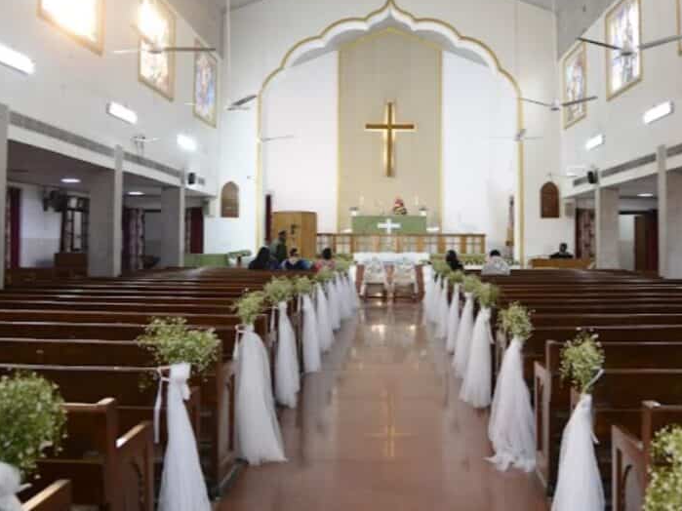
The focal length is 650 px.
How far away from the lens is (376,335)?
8.96 metres

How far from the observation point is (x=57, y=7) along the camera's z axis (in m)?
9.00

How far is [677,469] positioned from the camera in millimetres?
1502

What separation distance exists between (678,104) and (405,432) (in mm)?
7920

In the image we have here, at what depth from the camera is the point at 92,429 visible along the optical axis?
2.18 meters

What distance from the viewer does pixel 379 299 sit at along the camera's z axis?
1421cm

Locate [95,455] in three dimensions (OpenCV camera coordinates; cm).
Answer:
(-97, 80, 265)

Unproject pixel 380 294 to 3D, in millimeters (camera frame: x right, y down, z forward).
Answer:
(872, 851, 14361)

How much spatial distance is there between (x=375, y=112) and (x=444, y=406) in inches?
619

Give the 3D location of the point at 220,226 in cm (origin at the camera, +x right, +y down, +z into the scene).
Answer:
(-315, -76, 1727)

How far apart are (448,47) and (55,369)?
17.8 metres

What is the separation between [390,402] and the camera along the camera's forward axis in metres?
5.40

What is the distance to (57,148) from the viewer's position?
8997 millimetres

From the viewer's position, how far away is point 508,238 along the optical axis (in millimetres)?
18054

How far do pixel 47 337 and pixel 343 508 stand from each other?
2133mm

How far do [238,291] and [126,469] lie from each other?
15.3 ft

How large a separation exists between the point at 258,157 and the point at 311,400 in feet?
42.3

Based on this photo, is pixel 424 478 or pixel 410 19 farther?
pixel 410 19

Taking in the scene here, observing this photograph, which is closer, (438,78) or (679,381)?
(679,381)

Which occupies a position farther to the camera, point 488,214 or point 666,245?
point 488,214

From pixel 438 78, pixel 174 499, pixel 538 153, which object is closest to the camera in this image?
pixel 174 499

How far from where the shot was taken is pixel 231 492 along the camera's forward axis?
354 cm

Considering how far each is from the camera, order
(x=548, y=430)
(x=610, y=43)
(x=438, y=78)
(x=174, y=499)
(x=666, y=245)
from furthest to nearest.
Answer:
(x=438, y=78) > (x=610, y=43) > (x=666, y=245) > (x=548, y=430) > (x=174, y=499)
